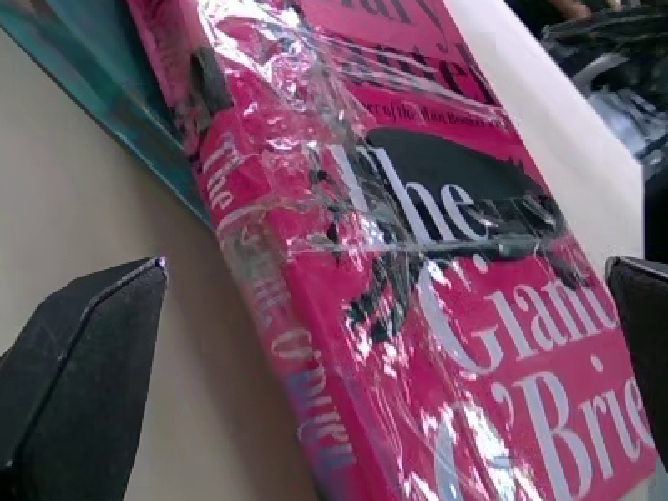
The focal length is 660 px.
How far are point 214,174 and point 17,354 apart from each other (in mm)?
121

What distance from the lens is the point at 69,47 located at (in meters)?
0.205

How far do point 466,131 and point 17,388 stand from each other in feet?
0.738

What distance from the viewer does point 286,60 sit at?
211 millimetres

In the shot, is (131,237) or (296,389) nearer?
(296,389)

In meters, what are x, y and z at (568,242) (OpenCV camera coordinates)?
(0.095, -0.003, 0.268)

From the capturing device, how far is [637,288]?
94 millimetres

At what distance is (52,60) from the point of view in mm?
207

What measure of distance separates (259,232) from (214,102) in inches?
1.68

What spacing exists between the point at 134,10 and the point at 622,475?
0.697 ft

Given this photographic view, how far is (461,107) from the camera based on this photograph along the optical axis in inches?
10.70

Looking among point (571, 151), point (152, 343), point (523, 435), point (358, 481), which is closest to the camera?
point (152, 343)

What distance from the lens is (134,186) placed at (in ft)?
0.687

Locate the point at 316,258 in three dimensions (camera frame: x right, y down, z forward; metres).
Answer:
(-0.005, 0.002, 0.174)

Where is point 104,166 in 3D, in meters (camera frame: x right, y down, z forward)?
(-0.071, -0.026, 0.205)

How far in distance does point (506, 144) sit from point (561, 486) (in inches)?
5.82

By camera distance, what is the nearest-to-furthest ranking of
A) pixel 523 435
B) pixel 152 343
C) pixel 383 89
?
pixel 152 343
pixel 523 435
pixel 383 89

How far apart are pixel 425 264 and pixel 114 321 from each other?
130mm

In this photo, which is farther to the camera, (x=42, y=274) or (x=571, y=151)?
(x=571, y=151)

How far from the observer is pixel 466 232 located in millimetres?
223

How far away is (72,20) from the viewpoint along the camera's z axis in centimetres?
20.1

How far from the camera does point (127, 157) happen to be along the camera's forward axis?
21.3 cm

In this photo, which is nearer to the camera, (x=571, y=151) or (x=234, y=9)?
(x=234, y=9)
